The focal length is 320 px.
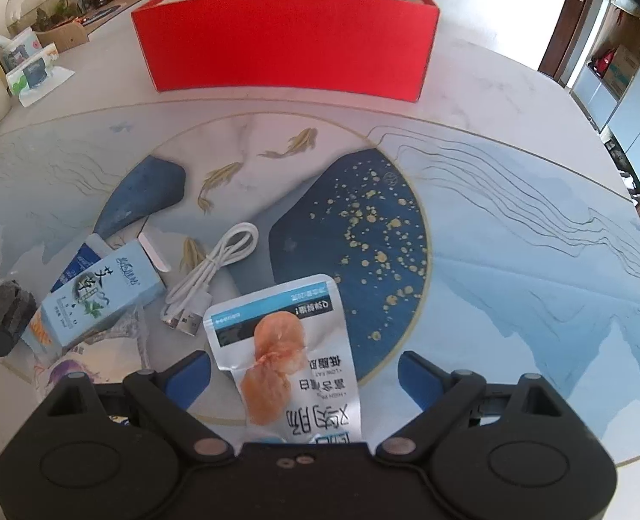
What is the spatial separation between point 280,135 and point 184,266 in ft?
0.435

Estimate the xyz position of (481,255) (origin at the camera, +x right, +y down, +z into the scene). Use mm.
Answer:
(111, -4, 199)

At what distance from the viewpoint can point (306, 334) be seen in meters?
0.161

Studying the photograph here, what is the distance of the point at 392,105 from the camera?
0.274 m

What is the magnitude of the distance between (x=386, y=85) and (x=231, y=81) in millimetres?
153

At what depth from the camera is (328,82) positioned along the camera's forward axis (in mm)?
274

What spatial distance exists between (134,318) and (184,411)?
0.104 metres

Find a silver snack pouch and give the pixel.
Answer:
(287, 330)

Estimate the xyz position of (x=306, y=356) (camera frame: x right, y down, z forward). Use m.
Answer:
(-0.007, 0.048, 0.155)

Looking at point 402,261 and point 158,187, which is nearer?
point 402,261

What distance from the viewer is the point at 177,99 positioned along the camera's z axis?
0.916 feet

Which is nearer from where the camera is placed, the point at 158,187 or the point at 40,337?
the point at 40,337

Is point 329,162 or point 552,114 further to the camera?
point 552,114

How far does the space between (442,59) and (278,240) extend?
0.351 meters

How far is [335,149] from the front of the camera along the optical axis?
241 millimetres

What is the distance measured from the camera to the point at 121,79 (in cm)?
31.8

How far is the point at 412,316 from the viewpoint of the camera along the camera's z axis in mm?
178

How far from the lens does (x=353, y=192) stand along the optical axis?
220 millimetres
